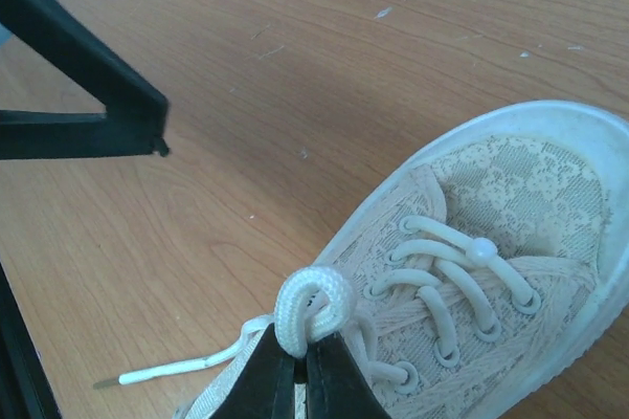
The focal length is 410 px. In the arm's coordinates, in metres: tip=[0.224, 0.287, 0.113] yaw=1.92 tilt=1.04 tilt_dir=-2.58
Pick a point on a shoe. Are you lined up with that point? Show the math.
Shoe: pixel (480, 263)
Going straight down, the gripper lands at: (379, 392)
Gap right in the picture ≈ 0.046 m
Gap up in the picture ≈ 0.031 m
Picture right, in the arm's axes = (cos(yaw), sin(yaw)) = (cos(1.92), sin(1.92)) = (-0.342, 0.940)
Picture up, in the arm's axes = (-sin(yaw), cos(yaw)) = (-0.940, -0.342)
Move = gap right × picture right + gap up × picture up = 0.046 × (-0.342, 0.940) + 0.031 × (-0.940, -0.342) = (-0.045, 0.033) m
Goal = tip + move = (0.224, 0.287) + (-0.045, 0.033) = (0.179, 0.320) m
Distance to move = √((-0.045)² + 0.033²) = 0.056 m
Lined up (within 0.02 m)? 0.056 ≥ 0.02, so no
